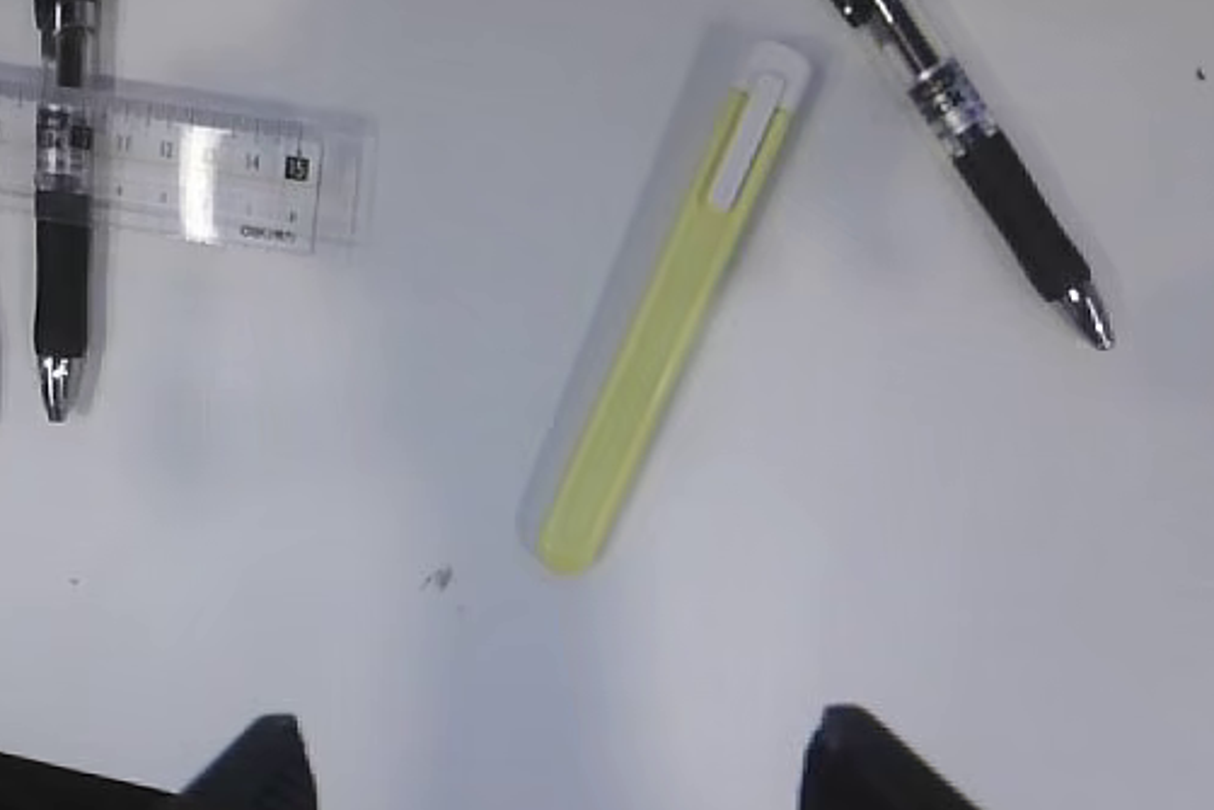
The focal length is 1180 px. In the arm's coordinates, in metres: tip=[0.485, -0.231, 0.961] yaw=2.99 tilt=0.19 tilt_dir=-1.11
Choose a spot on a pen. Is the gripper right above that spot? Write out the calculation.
Pen: pixel (1045, 257)
Spot straight below the gripper: (611, 420)
Offset right in the image ≈ 0.094 m
Offset up in the image ≈ 0.038 m
Image right, in the arm's axes = (cos(yaw), sin(yaw)) = (cos(2.99), sin(2.99)) = (-0.989, 0.151)
Image up, in the arm's axes = (-sin(yaw), cos(yaw)) = (-0.151, -0.989)
Move = offset right × image right + offset up × image up = 0.094 × (-0.989, 0.151) + 0.038 × (-0.151, -0.989) = (-0.099, -0.023) m
Target = tip + move = (0.485, -0.231) + (-0.099, -0.023) = (0.386, -0.254) m
Length of the move = √((-0.099)² + (-0.023)²) = 0.102 m
Lined up (within 0.02 m)? 0.102 ≥ 0.02, so no
